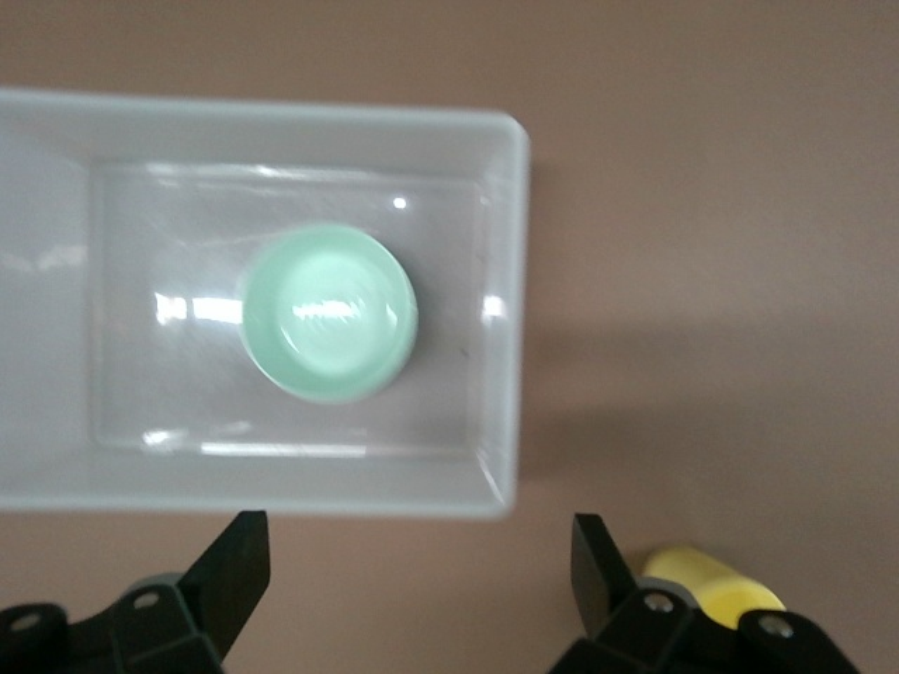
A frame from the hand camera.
Question: Determine which is closer to the fingertips between the tub at [504, 323] and the bowl at [330, 313].
Answer: The tub is the nearer one.

